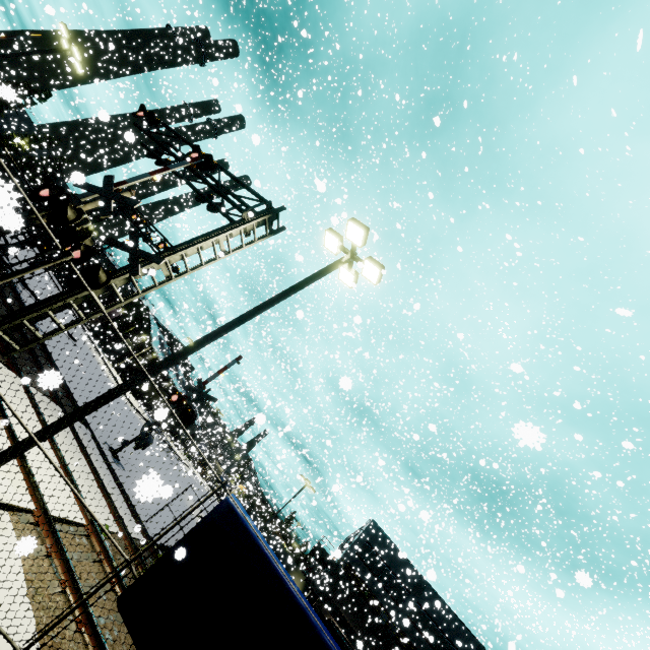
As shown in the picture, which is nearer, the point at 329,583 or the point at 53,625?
the point at 53,625

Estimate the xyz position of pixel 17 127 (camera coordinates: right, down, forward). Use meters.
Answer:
(-73.97, -47.56, 78.25)

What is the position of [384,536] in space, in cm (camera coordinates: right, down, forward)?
(755, 2692, 4131)

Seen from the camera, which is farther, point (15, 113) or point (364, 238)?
point (15, 113)

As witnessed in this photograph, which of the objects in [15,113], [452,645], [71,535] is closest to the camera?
[71,535]

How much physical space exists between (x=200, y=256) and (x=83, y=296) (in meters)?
3.04

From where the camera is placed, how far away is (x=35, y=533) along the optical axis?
20.5 ft

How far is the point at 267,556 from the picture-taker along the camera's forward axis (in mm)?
4996

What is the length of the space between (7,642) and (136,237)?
8051 millimetres

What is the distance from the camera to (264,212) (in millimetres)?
10711

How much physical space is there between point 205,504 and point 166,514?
1372 inches

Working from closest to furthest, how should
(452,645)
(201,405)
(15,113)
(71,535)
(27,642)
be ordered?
(27,642) → (71,535) → (201,405) → (452,645) → (15,113)

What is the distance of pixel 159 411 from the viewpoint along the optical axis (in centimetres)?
465

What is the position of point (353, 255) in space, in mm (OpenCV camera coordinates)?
(932, -2239, 10461)

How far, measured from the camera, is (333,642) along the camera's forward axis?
14.9ft

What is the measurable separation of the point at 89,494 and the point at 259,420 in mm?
8471

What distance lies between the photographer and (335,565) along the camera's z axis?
36469mm

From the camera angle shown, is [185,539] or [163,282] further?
[163,282]

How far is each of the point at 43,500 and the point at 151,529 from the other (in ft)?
26.4

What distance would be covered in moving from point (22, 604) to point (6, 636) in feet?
3.42

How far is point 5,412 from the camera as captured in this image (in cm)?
762

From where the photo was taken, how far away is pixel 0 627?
414 cm

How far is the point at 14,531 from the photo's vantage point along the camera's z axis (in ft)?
19.2
